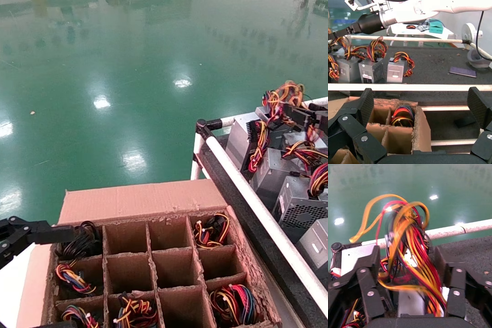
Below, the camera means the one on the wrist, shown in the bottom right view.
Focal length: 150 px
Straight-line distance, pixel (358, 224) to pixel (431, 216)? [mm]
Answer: 1006mm.
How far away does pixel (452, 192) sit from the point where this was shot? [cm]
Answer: 256.8cm.
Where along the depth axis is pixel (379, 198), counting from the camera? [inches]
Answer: 93.5in.
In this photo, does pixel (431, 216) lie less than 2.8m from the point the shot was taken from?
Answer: Yep.
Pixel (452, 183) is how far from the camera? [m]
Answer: 2.799m.
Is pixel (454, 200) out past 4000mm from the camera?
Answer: Nope.
